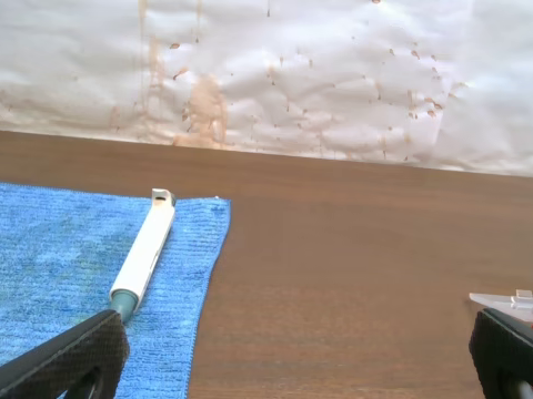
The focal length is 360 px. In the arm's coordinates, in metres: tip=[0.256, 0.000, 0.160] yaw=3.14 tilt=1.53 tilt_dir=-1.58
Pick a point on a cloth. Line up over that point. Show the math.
Cloth: pixel (37, 242)
Going straight down, the gripper lands: below the picture
Error right in the picture ≈ -0.252 m
Error up in the picture ≈ 0.213 m
Picture right, in the arm's axes = (cos(yaw), sin(yaw)) = (cos(3.14), sin(3.14)) = (-1.000, 0.002)
Picture up, in the arm's axes = (-sin(yaw), cos(yaw)) = (-0.002, -1.000)
Move = error right · picture right + error up · picture up = -0.252 · (-1.000, 0.002) + 0.213 · (-0.002, -1.000) = (0.252, -0.214) m
Goal = tip + move = (0.256, 0.000) + (0.252, -0.214) = (0.508, -0.214) m
Distance to move = √(0.252² + (-0.214)²) = 0.331 m
Lined up before moving (within 0.02 m)? 0.331 ≥ 0.02, so no
